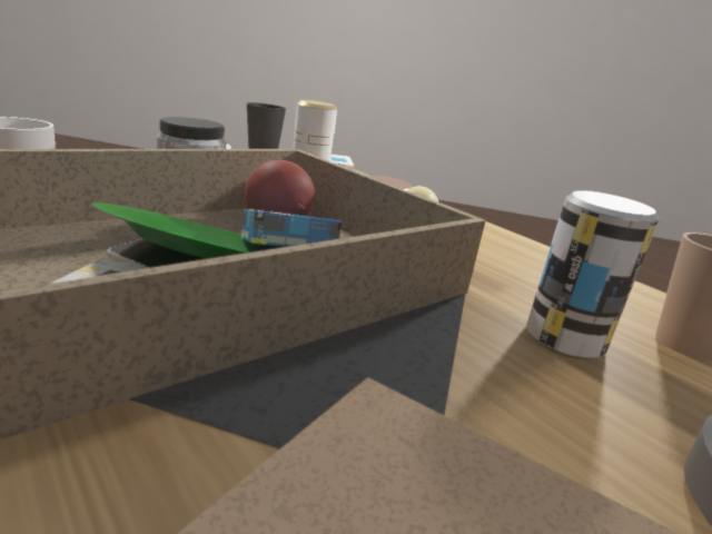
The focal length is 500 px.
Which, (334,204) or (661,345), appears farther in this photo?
(334,204)

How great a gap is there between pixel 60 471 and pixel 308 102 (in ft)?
1.70

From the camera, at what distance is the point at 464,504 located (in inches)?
8.32

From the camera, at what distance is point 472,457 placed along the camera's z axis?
238 millimetres

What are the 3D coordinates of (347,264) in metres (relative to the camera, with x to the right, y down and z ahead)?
(-0.006, -0.002, 0.357)

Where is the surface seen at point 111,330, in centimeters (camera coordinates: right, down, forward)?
(-12.6, 3.3, 25.7)

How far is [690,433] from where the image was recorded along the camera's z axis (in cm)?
32.6

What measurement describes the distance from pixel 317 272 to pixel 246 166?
313 mm

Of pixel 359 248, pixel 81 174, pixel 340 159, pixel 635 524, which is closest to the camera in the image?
pixel 635 524

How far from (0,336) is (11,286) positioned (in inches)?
6.90

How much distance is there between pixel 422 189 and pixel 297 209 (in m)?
0.18

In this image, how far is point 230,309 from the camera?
0.994ft

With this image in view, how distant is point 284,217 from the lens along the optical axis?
0.45 meters

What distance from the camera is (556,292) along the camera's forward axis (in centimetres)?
38.7

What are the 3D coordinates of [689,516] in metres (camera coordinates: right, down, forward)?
(0.173, 0.130, 0.259)

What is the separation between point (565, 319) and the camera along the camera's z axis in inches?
15.17

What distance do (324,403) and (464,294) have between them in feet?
0.74

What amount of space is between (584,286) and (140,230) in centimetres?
33.8

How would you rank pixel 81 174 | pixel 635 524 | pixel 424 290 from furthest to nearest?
pixel 81 174, pixel 424 290, pixel 635 524

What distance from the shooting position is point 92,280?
0.24 m

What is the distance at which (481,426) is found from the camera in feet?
0.99

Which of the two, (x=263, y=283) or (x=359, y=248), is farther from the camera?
(x=359, y=248)
